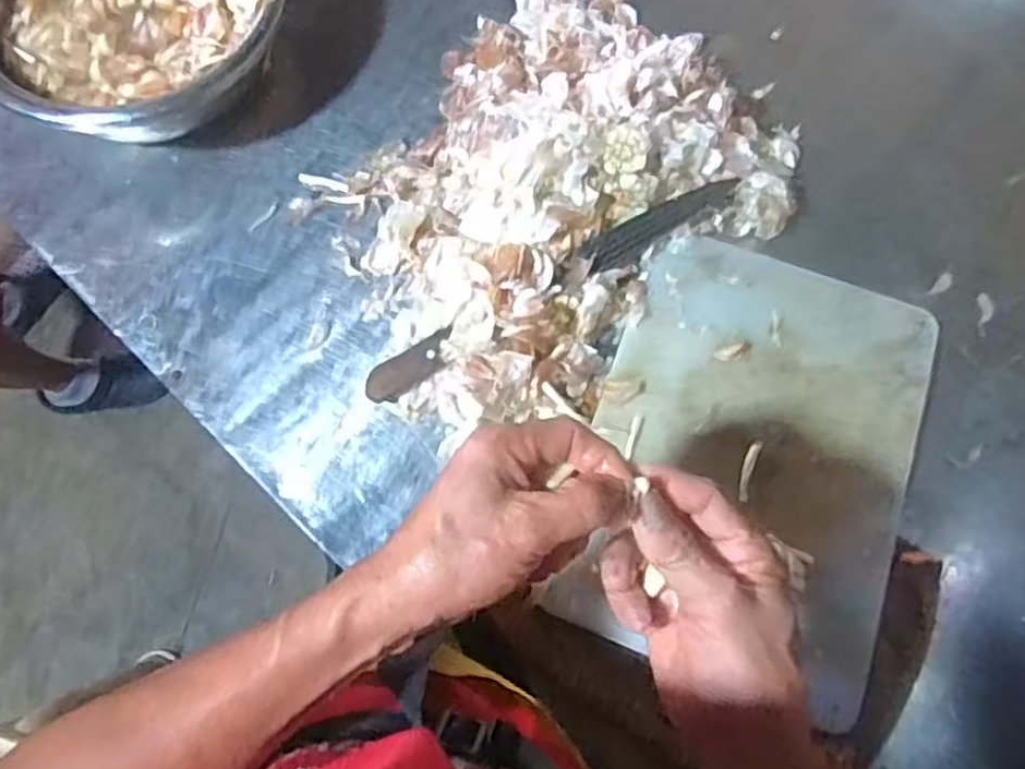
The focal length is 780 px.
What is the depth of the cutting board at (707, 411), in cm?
61.0
